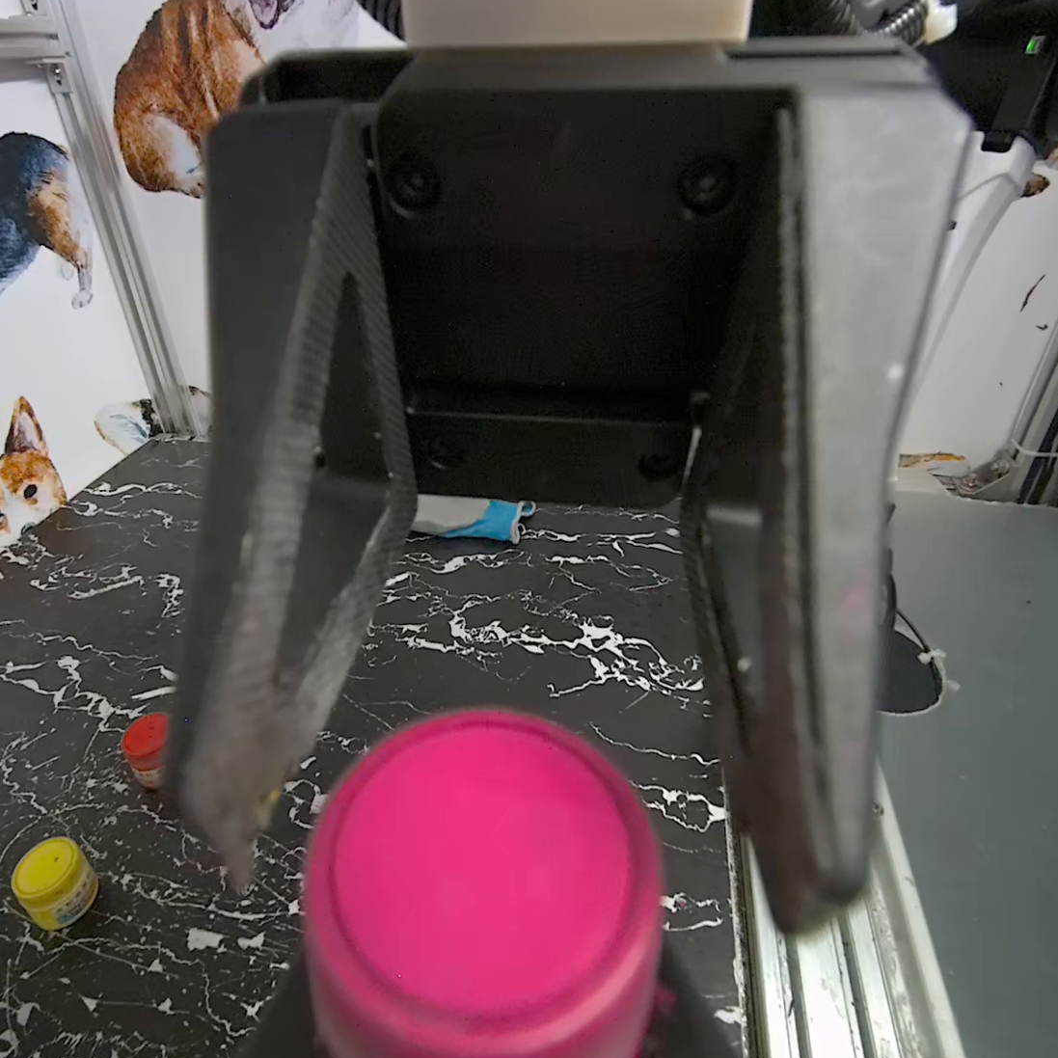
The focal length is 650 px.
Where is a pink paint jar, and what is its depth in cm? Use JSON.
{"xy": [480, 870], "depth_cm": 6.1}
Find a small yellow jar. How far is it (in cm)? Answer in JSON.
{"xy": [55, 881], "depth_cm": 35.6}
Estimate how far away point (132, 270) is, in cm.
81.4
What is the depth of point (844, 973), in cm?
6.8
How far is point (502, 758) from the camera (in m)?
0.070
